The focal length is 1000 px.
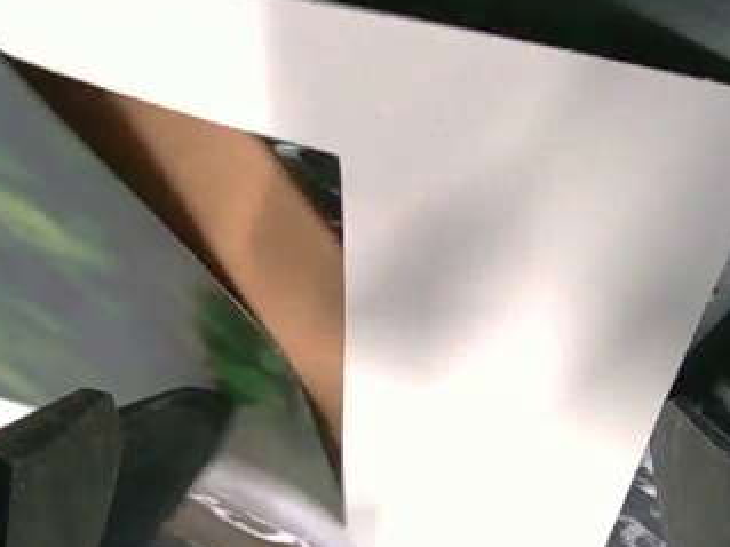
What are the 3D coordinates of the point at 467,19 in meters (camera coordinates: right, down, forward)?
(0.012, -0.029, 0.112)

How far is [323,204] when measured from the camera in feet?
0.483

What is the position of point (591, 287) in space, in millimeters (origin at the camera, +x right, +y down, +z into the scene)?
(31, 2, 132)

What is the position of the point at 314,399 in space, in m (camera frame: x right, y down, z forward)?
(-0.010, 0.025, 0.196)

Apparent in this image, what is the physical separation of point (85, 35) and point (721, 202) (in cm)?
9.0

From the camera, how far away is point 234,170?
151 mm

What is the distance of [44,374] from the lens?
0.860 feet

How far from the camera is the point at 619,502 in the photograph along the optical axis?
17.0cm

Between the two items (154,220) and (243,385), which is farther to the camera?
(243,385)

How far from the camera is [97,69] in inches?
5.81

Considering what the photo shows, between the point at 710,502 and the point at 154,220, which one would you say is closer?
the point at 710,502

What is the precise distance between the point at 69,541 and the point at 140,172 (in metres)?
0.062

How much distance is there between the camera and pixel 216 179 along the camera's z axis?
15.6 cm

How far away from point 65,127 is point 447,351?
0.235 feet

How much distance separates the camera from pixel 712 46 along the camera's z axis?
99mm

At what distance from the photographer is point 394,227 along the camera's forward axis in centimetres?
14.2

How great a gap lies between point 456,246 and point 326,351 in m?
0.050

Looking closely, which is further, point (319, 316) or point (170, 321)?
point (170, 321)

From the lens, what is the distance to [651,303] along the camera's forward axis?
12.9 cm

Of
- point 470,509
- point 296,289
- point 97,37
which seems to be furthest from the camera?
point 470,509

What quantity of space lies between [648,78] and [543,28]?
1.3cm

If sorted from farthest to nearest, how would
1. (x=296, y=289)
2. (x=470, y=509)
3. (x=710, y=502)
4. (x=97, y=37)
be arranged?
(x=470, y=509) → (x=296, y=289) → (x=97, y=37) → (x=710, y=502)
